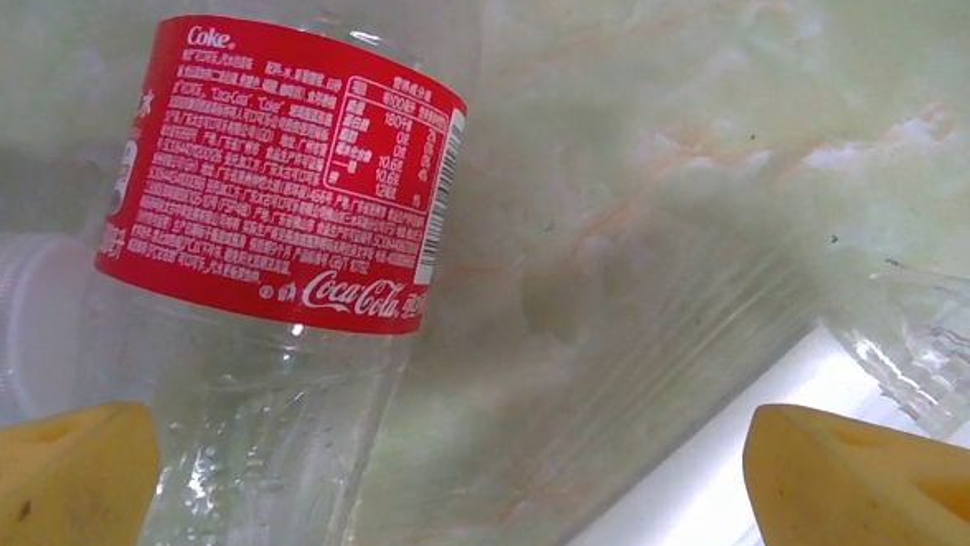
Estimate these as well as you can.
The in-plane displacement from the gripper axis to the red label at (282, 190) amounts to 2.6 cm to the left and 2.4 cm up.
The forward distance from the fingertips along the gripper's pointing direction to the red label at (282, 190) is 1.9 cm.
